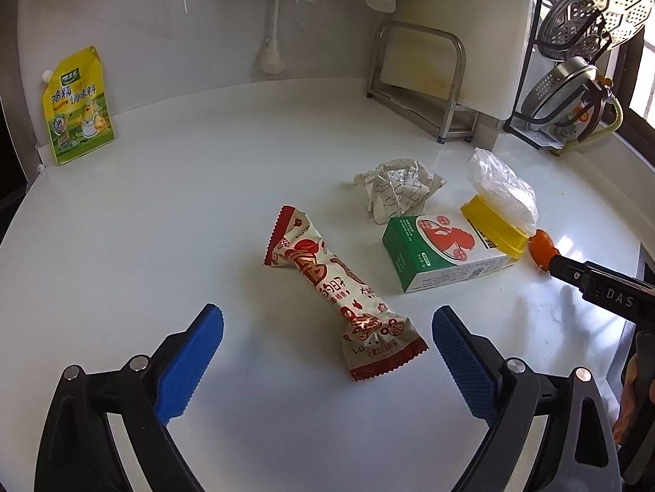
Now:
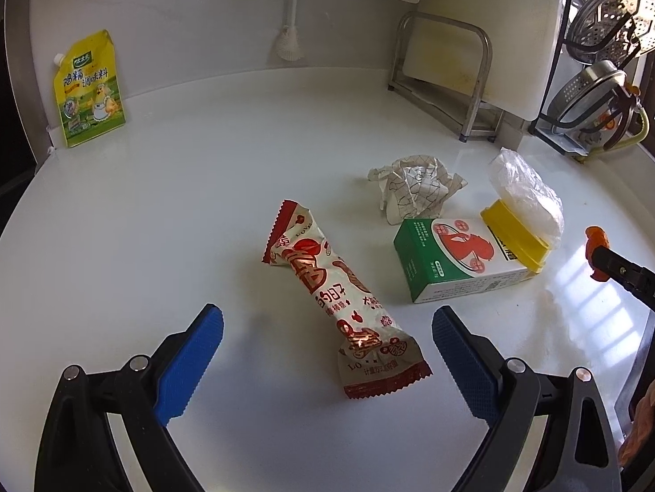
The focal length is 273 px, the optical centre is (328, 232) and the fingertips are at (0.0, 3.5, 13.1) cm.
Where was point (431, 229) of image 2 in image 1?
[415, 225]
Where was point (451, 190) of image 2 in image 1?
[431, 189]
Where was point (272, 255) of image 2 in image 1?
[274, 256]
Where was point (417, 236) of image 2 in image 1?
[404, 232]
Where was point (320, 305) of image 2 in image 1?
[324, 296]
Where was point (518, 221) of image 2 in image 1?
[496, 213]
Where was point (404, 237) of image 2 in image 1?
[392, 234]
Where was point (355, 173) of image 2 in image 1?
[342, 178]
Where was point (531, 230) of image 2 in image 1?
[508, 221]
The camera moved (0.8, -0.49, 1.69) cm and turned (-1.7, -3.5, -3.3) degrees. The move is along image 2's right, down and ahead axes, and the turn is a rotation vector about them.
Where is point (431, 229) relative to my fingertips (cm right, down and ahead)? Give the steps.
In image 1: (415, 225)
Lens distortion: small
Without the rotation = (415, 225) rotated by (1.7, 3.5, 3.3) degrees = (434, 222)
Shift in y = 222 - 229 = -7 px, too small to triangulate
Depth by eye ≈ 17.2 cm
Right of the camera ≈ 6.8 cm
Down from the camera ≈ -0.2 cm
Offset = (right, down, depth) - fingertips = (6.8, -0.2, 17.2) - (0.0, 3.5, 13.1) = (6.8, -3.7, 4.1) cm
If I closed now, would that point be between the fingertips? no
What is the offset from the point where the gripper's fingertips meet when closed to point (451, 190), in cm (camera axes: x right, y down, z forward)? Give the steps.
In image 1: (431, 189)
Lens distortion: small
Without the rotation = (431, 189) rotated by (1.7, 3.5, 3.3) degrees = (454, 186)
Shift in y = 186 - 190 = -4 px, too small to triangulate
Depth by eye ≈ 19.1 cm
Right of the camera ≈ 9.3 cm
Down from the camera ≈ -3.1 cm
Offset = (right, down, depth) - fingertips = (9.3, -3.1, 19.1) - (0.0, 3.5, 13.1) = (9.3, -6.6, 6.0) cm
If I closed now, would that point be between the fingertips? no
